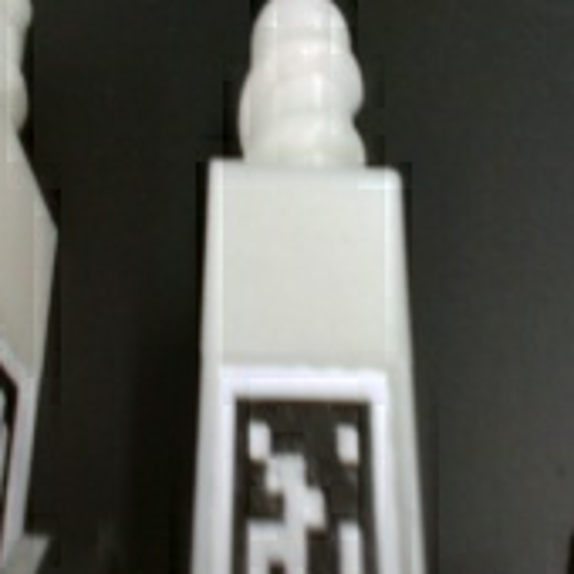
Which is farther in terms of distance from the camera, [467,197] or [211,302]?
[467,197]

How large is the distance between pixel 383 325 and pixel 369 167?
4.7 centimetres

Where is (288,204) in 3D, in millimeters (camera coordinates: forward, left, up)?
(83, 0, 7)

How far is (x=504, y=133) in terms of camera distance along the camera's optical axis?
12.3 centimetres

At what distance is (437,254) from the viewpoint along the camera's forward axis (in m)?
0.115

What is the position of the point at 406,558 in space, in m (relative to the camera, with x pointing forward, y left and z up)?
(0.070, -0.016, -0.020)

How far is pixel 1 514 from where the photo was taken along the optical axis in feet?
0.306

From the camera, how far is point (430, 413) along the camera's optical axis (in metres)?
0.107

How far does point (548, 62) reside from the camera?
0.128 meters

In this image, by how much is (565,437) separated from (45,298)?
0.105 meters

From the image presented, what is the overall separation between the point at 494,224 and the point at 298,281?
5.9cm

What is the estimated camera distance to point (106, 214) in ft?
0.379

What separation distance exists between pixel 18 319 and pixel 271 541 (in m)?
0.056

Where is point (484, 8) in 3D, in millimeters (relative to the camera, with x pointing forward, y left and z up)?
(132, -49, 39)

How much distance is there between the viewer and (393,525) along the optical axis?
0.071m

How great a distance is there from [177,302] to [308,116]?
36 mm

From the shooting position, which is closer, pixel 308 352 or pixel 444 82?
pixel 308 352

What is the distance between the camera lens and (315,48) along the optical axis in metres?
0.100

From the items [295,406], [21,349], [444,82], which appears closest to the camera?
[295,406]

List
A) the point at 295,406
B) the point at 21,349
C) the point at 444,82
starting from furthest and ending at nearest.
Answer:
the point at 444,82, the point at 21,349, the point at 295,406

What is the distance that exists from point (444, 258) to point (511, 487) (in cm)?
3.0

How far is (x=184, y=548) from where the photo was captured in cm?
9.9

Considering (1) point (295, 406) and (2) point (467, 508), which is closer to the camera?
(1) point (295, 406)
